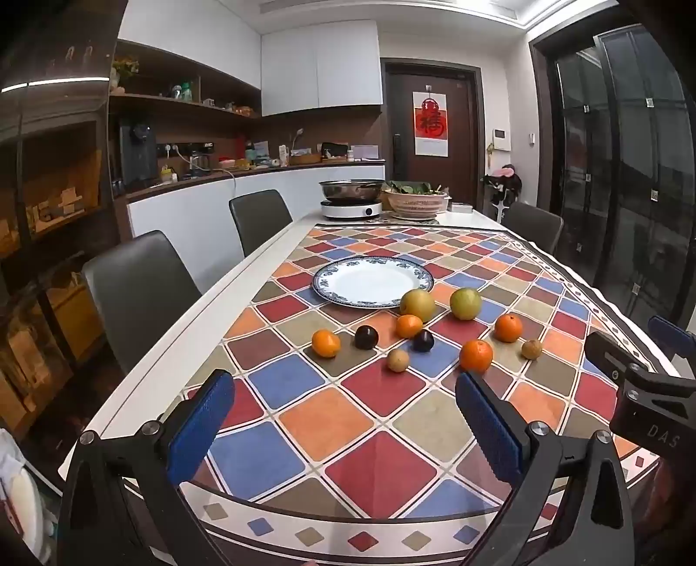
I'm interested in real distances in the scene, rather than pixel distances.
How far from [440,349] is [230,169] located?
1896 millimetres

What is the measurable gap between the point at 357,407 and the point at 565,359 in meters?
0.29

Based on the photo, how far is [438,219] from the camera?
3.338 feet

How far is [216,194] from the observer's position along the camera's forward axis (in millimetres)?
1228

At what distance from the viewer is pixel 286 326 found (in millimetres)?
379

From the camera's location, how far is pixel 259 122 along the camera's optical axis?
6.481 ft

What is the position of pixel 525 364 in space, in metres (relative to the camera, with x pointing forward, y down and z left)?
(0.272, 0.085, -0.226)

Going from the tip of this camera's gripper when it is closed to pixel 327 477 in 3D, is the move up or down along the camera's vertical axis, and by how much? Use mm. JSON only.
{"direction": "down", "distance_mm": 111}

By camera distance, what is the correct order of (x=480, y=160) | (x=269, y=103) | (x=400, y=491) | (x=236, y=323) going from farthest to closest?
(x=480, y=160) > (x=269, y=103) > (x=236, y=323) > (x=400, y=491)

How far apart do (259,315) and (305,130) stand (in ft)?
7.49

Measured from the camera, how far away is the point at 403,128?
85.08 inches

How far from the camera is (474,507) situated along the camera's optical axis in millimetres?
139

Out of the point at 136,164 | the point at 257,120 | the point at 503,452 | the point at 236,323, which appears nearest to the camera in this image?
the point at 503,452

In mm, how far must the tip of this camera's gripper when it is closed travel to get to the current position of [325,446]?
124

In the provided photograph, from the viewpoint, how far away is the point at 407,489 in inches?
6.47

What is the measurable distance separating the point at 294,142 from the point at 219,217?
1341 millimetres

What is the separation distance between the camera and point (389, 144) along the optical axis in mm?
2138

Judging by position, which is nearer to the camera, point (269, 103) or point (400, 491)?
point (400, 491)

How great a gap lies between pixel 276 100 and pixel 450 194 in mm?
1853

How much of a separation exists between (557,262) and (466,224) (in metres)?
0.43

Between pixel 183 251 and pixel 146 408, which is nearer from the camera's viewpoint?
pixel 146 408

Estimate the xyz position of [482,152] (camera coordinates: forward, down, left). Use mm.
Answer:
(2000, -1348, -1288)

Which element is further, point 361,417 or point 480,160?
point 480,160

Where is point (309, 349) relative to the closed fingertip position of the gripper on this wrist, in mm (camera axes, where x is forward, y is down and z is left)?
(201, 33, 45)

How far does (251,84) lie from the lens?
1554mm

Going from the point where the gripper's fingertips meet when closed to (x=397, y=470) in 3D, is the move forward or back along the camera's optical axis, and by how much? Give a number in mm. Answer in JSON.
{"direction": "forward", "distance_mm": 51}

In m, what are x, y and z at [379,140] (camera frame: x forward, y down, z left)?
(2.079, -1.384, -0.311)
